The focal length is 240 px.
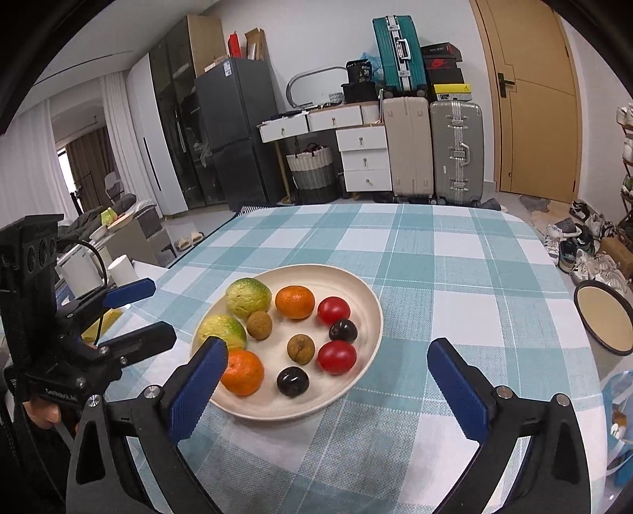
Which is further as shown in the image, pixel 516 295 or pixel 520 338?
pixel 516 295

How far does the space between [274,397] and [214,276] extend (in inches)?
10.88

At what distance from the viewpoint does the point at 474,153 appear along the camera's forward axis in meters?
1.250

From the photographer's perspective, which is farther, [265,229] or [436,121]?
[436,121]

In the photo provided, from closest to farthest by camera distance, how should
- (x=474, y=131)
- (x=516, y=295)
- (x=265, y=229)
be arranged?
1. (x=516, y=295)
2. (x=265, y=229)
3. (x=474, y=131)

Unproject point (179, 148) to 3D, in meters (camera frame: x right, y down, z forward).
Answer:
(-1.794, -1.508, 2.235)

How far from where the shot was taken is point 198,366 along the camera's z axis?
0.260 ft

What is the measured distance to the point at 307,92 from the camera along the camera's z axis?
173.6cm

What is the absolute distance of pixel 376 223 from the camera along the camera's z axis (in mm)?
449

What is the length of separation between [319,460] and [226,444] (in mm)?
84

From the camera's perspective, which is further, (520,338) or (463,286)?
(463,286)

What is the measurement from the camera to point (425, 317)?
0.244 meters

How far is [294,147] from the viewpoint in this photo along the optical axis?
196.0 cm

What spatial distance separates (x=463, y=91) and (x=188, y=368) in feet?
6.127

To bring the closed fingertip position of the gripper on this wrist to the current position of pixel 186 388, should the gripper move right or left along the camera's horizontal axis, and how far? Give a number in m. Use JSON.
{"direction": "left", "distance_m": 0.050}

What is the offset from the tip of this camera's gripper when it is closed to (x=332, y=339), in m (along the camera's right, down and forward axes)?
(0.003, 0.025, 0.095)

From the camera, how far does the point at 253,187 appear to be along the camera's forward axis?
2080 mm

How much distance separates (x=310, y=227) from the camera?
49.2 centimetres

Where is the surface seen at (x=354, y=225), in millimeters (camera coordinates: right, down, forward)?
(51, -94, 461)

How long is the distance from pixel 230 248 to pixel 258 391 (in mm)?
358

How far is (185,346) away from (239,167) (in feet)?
7.007

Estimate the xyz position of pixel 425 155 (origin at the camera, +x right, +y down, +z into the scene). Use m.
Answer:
(0.677, -0.828, 1.453)

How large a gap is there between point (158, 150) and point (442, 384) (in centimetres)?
359.7

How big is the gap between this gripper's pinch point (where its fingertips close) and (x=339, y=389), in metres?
0.082

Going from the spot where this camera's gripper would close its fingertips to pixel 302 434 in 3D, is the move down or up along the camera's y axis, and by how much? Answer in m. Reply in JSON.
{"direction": "down", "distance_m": 0.093}

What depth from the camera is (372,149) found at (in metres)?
1.582

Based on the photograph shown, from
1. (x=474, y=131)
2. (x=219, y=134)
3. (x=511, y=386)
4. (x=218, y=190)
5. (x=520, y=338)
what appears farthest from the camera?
(x=218, y=190)
